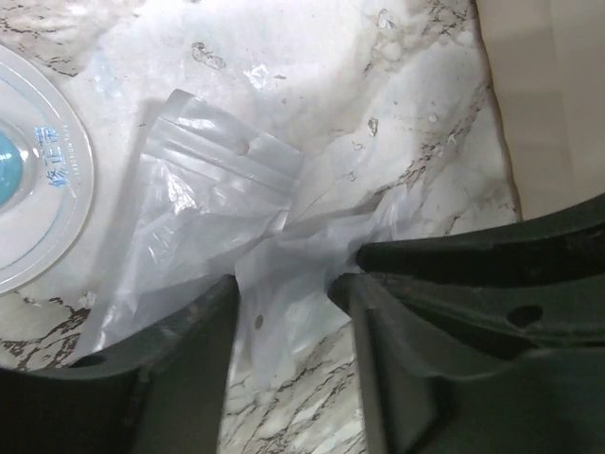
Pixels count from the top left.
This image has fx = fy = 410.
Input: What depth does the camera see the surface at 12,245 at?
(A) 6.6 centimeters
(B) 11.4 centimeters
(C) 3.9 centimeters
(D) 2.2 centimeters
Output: (B)
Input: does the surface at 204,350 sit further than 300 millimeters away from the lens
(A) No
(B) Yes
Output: (A)
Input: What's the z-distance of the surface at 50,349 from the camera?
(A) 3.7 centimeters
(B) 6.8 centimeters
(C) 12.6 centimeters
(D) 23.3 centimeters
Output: (C)
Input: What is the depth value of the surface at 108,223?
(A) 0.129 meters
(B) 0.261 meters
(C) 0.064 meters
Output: (A)
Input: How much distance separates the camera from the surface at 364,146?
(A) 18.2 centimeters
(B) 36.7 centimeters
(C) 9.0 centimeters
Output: (A)
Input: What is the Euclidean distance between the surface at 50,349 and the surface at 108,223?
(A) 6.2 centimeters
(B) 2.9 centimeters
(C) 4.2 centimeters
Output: (C)
